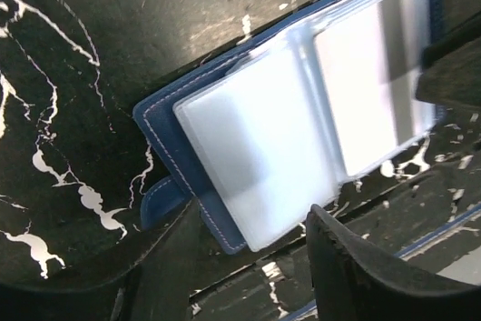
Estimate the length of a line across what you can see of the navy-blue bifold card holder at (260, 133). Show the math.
Real size: about 16.1 cm
Opposite edges: (141, 208), (422, 49)
Size in pixels = sqrt((422 - 141)^2 + (208 - 49)^2) = 323 px
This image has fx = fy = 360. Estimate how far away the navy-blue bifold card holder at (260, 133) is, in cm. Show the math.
Depth = focal length * real size / size in pixels = 360 * 16.1 / 323 = 17.9 cm
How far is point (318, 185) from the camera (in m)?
0.19
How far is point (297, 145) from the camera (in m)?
0.18
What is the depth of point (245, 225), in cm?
18.3
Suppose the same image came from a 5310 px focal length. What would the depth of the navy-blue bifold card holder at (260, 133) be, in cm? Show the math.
Depth = focal length * real size / size in pixels = 5310 * 16.1 / 323 = 264.7 cm
